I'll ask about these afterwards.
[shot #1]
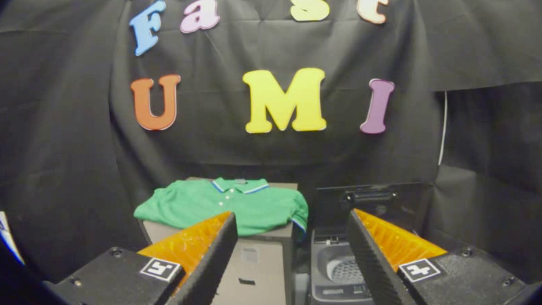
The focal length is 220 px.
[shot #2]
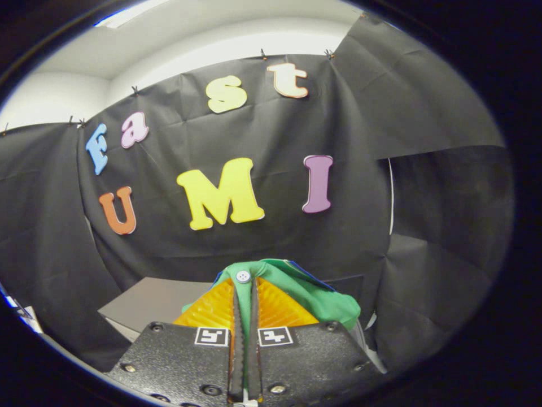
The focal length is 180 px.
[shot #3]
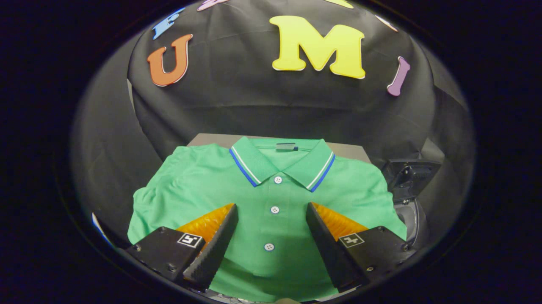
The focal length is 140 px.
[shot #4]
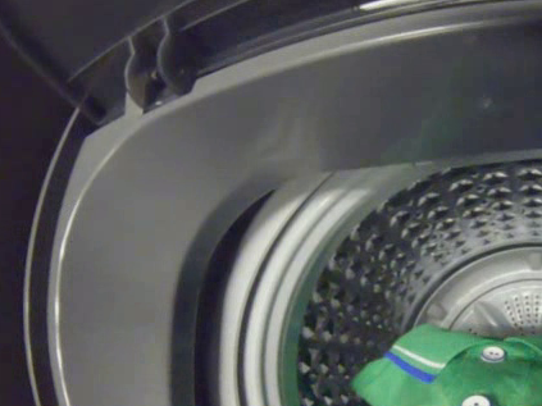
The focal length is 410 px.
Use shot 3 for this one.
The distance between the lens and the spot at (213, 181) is 17 cm.
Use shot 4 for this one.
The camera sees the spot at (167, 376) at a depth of 17 cm.
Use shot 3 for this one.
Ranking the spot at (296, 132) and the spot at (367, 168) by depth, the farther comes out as the spot at (296, 132).
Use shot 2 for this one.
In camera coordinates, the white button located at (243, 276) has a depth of 13 cm.
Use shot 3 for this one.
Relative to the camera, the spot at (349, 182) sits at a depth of 17 cm.
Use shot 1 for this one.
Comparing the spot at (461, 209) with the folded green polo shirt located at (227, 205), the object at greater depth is the spot at (461, 209).
